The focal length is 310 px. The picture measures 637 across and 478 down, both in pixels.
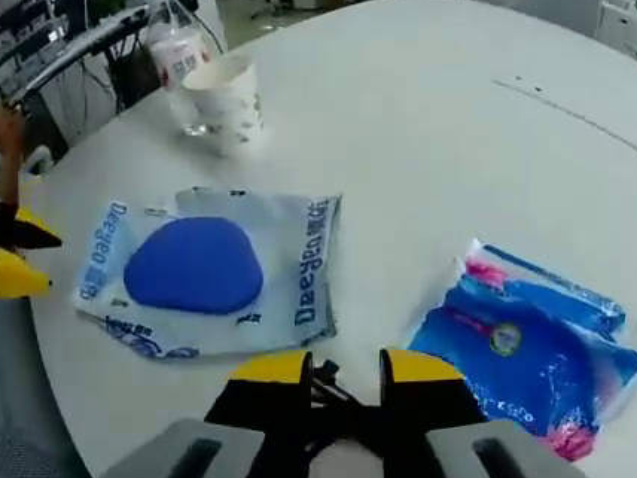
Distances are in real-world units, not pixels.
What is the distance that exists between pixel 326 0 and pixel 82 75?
107.38 inches

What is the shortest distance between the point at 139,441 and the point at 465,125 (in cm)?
36.8

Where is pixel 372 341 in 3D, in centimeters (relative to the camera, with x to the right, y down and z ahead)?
(2.9, 5.7, 16.5)

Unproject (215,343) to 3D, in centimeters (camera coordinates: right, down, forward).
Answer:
(-6.2, 6.3, 17.4)

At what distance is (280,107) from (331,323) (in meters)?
0.263

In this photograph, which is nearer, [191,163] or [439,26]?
[191,163]

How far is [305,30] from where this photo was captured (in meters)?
0.518

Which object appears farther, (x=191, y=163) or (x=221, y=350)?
(x=191, y=163)

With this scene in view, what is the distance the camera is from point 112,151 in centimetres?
34.0

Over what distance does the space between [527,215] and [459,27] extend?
1.651 ft

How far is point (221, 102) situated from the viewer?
0.226 m

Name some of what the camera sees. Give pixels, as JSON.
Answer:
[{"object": "cable", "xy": [325, 386]}]

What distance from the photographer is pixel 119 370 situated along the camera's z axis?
16.8cm

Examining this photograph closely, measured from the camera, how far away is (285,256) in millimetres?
200

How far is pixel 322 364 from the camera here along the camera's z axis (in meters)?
0.162

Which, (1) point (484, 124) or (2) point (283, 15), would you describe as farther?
(2) point (283, 15)

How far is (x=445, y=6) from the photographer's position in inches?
23.57

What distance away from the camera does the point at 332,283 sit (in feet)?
0.625
